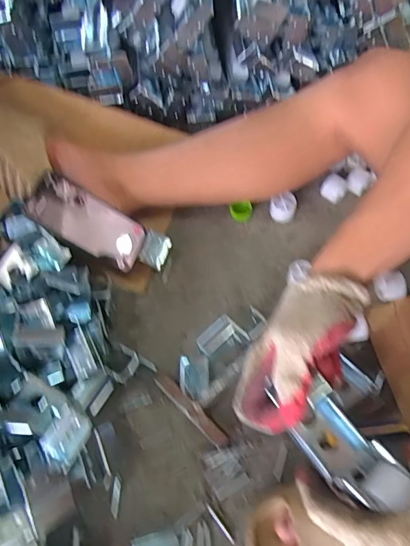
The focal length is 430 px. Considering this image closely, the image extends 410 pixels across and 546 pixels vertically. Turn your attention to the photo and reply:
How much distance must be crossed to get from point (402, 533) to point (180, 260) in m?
0.401

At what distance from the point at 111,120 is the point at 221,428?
0.448 m

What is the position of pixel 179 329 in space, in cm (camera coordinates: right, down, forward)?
(-3.2, 7.2, 55.0)

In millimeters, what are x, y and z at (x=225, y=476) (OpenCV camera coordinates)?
(22, 216, 462)

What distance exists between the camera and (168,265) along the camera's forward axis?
587mm

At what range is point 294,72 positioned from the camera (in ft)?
2.039

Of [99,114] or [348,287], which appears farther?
[99,114]

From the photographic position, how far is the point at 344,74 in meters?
0.533

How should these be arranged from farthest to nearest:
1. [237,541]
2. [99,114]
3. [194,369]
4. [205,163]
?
[99,114]
[205,163]
[194,369]
[237,541]

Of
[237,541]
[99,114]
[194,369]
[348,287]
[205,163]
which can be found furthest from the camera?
[99,114]

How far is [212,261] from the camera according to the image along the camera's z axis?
1.965 feet

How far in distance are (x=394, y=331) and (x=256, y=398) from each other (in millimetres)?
262

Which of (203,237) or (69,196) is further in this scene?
(203,237)

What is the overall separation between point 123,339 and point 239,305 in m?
0.154

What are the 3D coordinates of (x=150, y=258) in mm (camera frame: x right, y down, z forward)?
(-71, -18, 567)

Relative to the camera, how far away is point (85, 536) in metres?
0.443

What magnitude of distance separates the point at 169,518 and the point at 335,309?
296 millimetres

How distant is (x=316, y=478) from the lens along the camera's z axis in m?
0.344

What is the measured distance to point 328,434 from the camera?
1.216 feet

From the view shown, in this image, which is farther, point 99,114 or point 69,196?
point 99,114

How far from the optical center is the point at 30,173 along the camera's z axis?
20.74 inches

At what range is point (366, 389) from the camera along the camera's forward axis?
1.577 ft

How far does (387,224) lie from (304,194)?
301 millimetres
